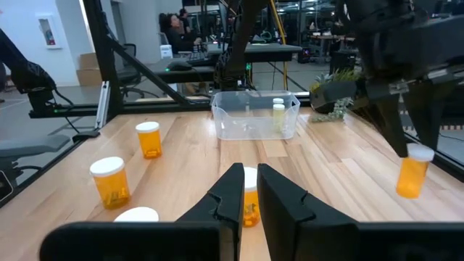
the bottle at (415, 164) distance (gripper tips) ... 23.5 cm
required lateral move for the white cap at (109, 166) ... Left
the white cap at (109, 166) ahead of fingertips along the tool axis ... 19.5 cm
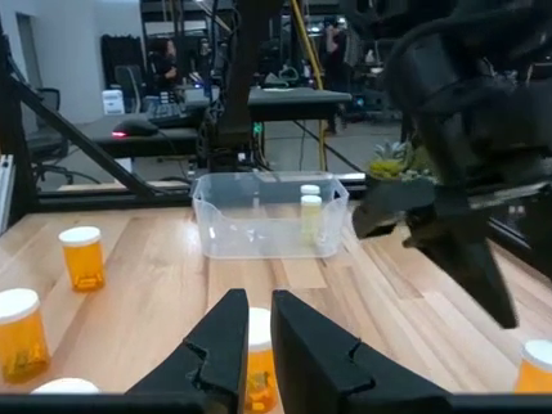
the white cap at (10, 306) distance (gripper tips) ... 28.9 cm
